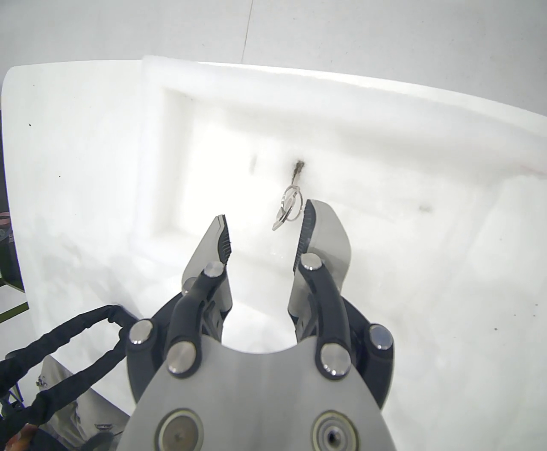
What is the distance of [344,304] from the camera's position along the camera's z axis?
0.254 feet

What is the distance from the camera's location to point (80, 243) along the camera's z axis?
11.07 inches

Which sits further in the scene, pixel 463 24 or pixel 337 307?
pixel 463 24

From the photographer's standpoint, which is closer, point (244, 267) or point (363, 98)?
point (363, 98)

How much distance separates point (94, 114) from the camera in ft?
0.72

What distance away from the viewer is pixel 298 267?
0.281 feet

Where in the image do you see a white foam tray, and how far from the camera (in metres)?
(299, 82), 0.112 metres

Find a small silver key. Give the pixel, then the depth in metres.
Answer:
[288,208], 0.162 metres

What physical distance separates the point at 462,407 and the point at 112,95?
47.8 centimetres

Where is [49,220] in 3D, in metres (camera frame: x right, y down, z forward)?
(-0.339, -0.001, 0.295)

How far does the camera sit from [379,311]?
6.81 inches

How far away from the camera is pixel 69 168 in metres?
0.25

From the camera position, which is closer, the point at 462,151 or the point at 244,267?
the point at 462,151

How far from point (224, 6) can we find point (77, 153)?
2.695ft

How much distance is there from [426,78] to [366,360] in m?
0.84

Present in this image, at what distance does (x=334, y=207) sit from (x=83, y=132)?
0.30 meters

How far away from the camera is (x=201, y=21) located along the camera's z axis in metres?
0.71

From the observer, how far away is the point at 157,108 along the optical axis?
0.15m

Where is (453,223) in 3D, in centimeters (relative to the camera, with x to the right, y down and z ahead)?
(12.8, 0.2, 13.1)
